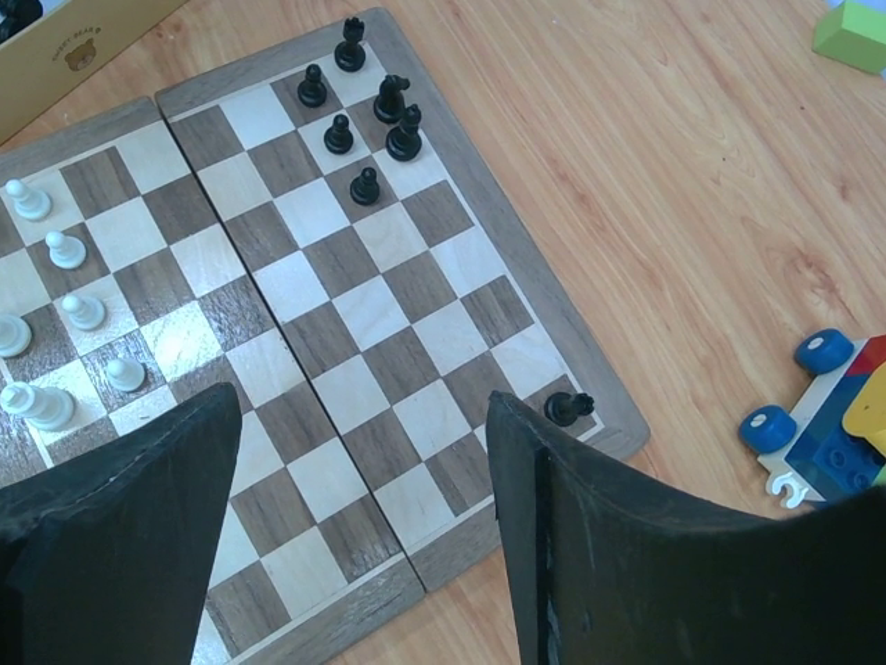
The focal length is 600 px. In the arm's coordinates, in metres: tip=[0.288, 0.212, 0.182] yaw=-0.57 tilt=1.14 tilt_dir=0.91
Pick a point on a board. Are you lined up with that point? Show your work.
Board: at (428, 319)
Where the gripper would land if lowered vertically: (323, 440)
Offset right in the image: about 0.052 m
Offset up in the image: about 0.061 m
Image right, in the arm's axes = (cos(yaw), sin(yaw)) = (cos(-0.57), sin(-0.57)) = (0.842, -0.540)
Image up, in the arm's axes = (-sin(yaw), cos(yaw)) = (0.540, 0.842)
Move = offset right * image right + offset up * image up = 0.052 * (0.842, -0.540) + 0.061 * (0.540, 0.842) = (0.077, 0.023) m
Goal = tip + move = (0.288, 0.212) + (0.077, 0.023) = (0.365, 0.235) m
Length of the move = sqrt(0.077^2 + 0.023^2) = 0.080 m
Lined up (within 0.02 m)? 0.080 >= 0.02, so no
